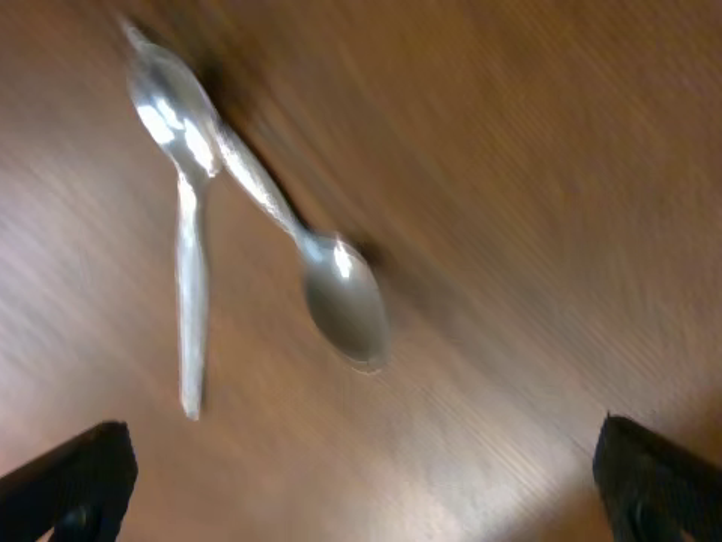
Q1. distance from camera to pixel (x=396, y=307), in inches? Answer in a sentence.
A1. The camera sees pixel (x=396, y=307) at a depth of 6.8 inches.

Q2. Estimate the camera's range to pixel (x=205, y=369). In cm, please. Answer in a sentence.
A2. From the lens, pixel (x=205, y=369) is about 19.9 centimetres away.

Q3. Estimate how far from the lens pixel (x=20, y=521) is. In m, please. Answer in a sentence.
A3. Pixel (x=20, y=521) is at a depth of 0.066 metres.

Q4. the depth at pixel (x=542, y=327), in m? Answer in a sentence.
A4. From the viewpoint of this photo, pixel (x=542, y=327) is 0.163 metres away.

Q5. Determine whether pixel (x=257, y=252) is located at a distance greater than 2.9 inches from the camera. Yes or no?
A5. yes

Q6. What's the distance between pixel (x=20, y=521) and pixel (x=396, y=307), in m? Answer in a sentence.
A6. The distance separating pixel (x=20, y=521) and pixel (x=396, y=307) is roughly 0.123 metres.

